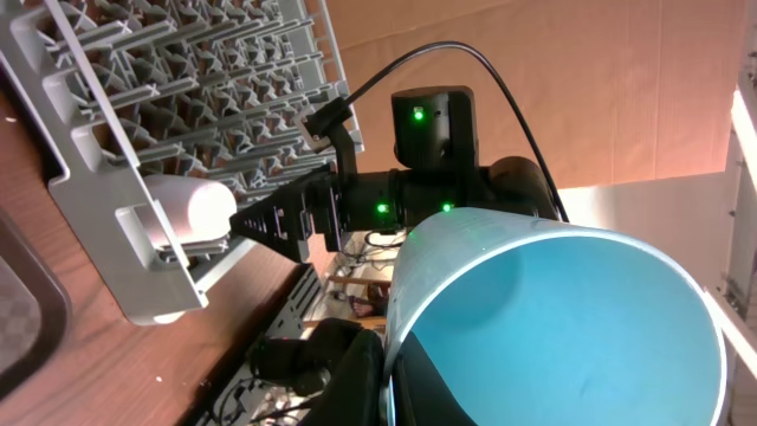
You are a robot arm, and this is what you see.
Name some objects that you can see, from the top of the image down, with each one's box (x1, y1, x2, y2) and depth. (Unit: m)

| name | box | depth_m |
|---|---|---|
| gray plastic rack | [0, 0, 348, 324] | 0.344 |
| white cylinder | [136, 175, 237, 248] | 0.353 |
| dark gray tray | [0, 211, 70, 399] | 0.312 |

